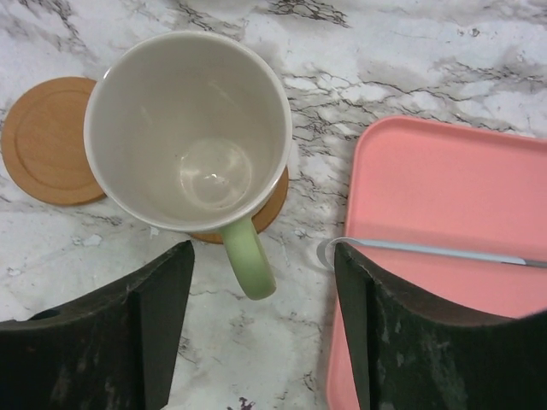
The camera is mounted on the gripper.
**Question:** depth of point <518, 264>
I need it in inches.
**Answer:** 9.5 in

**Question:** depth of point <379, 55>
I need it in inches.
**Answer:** 10.1 in

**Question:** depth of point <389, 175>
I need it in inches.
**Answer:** 9.6 in

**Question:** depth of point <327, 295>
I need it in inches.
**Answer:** 9.2 in

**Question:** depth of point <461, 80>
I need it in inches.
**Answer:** 10.2 in

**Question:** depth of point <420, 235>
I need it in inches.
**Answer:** 9.5 in

